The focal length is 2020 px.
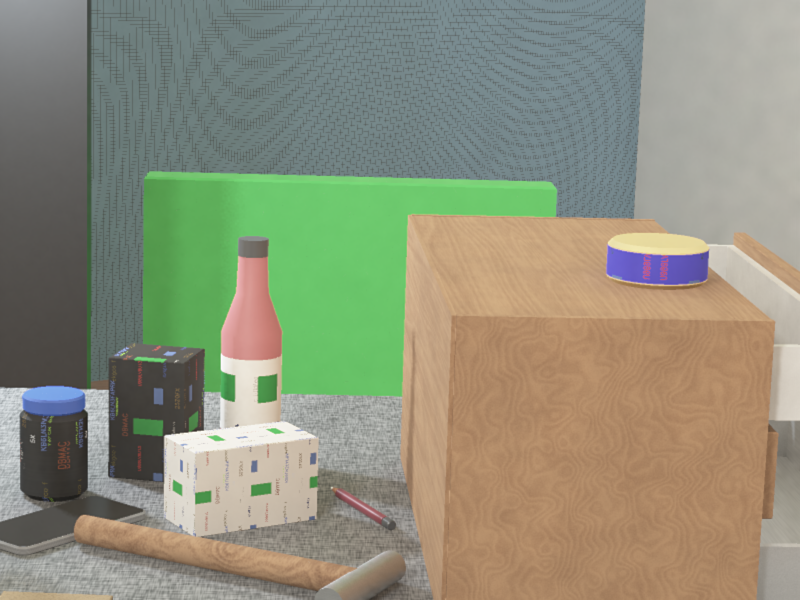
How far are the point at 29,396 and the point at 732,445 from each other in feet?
2.219

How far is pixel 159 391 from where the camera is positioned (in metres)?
1.939

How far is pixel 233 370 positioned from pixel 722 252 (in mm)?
505

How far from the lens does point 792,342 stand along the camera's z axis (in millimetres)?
1776

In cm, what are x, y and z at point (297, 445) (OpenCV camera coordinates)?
(-9.3, 13.2, 182.7)

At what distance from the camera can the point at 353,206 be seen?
3.737m

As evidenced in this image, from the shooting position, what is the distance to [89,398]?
2.270 m

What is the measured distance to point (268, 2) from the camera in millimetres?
4959

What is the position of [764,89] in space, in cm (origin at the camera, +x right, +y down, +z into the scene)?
(94.2, -54.4, 520.8)

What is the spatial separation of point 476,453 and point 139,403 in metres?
0.498

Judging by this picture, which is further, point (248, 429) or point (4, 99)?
point (4, 99)

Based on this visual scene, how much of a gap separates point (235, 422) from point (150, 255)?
1794 millimetres

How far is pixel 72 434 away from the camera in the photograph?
1.871 meters

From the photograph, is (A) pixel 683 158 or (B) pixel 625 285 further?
(A) pixel 683 158

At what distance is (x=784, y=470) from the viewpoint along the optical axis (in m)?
2.027

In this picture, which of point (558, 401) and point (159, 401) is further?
point (159, 401)

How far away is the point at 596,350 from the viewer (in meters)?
1.546
